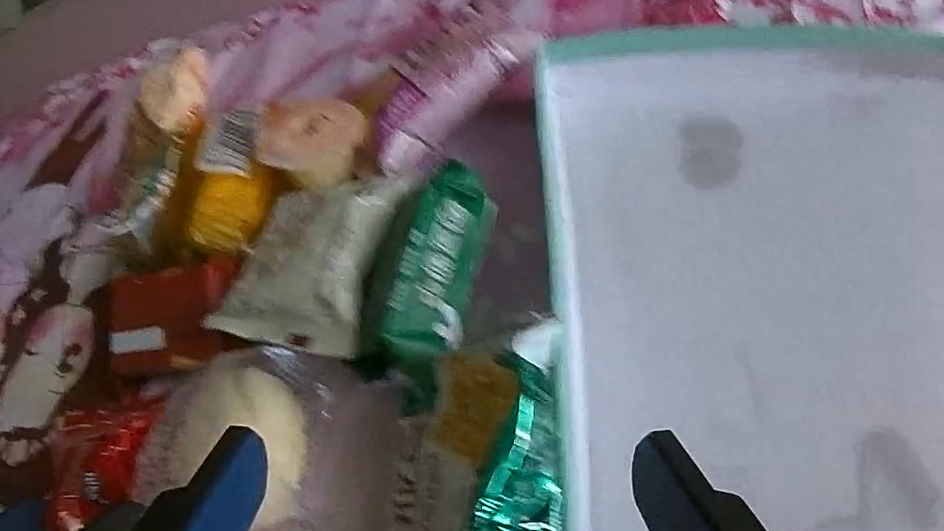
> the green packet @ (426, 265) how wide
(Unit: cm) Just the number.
3.4
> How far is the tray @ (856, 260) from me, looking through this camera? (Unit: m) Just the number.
0.171
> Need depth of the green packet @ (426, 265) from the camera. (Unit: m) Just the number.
0.179
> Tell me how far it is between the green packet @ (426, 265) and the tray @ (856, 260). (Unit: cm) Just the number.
16.3
